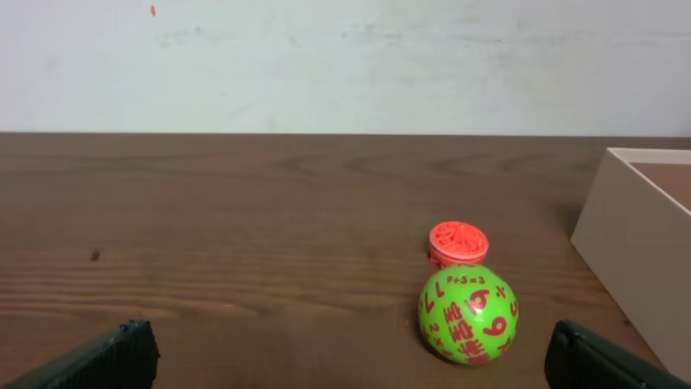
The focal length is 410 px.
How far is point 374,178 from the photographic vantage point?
50.9 centimetres

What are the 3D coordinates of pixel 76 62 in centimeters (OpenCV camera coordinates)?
(-36.2, -17.7, 55.1)

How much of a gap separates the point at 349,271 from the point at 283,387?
0.121 meters

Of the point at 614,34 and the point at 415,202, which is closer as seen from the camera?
the point at 415,202

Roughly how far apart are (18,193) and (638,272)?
61.3 cm

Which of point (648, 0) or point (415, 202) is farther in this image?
point (648, 0)

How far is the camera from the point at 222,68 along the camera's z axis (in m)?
0.562

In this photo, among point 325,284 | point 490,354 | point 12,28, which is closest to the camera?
point 490,354

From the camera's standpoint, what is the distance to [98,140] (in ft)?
1.908

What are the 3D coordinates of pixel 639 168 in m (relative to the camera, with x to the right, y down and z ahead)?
(0.260, -0.023, 0.362)

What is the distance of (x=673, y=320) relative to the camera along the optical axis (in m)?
0.281

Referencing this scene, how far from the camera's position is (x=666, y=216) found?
285mm

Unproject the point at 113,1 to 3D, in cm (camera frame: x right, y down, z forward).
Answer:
(-29.2, -24.2, 51.5)

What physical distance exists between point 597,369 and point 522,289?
0.299 meters

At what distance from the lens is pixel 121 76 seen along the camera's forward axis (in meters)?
0.563

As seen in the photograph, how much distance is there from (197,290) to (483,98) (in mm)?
468

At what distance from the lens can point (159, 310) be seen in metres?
0.322

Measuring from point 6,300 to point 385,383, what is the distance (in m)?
0.305

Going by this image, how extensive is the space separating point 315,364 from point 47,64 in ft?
1.802

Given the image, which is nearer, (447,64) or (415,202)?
(415,202)

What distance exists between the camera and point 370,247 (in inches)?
15.55

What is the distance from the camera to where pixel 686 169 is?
365mm

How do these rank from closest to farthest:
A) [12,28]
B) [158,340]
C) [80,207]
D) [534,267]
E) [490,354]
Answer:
1. [490,354]
2. [158,340]
3. [534,267]
4. [80,207]
5. [12,28]
